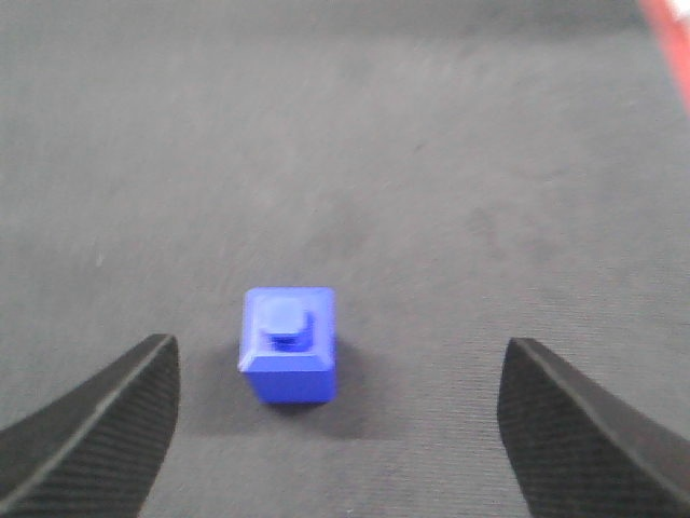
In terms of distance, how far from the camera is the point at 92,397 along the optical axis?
92 millimetres

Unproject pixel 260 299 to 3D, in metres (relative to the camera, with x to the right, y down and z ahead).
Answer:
(-0.045, 0.030, 0.285)

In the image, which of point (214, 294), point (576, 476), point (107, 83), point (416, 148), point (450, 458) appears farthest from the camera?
point (107, 83)

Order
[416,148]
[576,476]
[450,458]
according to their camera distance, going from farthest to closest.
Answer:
1. [416,148]
2. [450,458]
3. [576,476]

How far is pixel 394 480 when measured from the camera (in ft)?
1.002

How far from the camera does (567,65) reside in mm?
484

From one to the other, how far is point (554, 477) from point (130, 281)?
13.03 inches

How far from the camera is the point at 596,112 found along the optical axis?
17.85 inches

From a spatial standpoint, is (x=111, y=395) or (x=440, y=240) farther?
(x=440, y=240)

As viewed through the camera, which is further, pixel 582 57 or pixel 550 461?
pixel 582 57

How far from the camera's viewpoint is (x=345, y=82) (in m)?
0.474

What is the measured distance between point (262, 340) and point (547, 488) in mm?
188

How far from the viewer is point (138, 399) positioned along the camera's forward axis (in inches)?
3.91

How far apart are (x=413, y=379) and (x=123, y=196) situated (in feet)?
0.830

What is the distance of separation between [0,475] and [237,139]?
0.387 m

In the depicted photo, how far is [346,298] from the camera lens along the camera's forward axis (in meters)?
0.364

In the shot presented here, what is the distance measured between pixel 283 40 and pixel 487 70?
19.0cm

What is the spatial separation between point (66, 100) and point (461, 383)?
0.395 meters

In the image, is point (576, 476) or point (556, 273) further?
point (556, 273)

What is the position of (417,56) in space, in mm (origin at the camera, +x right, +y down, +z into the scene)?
(66, -170, 492)

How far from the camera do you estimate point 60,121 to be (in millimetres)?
448

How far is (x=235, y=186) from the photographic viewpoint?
413mm

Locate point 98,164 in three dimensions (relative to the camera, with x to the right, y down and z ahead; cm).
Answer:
(-19.4, -6.1, 42.4)
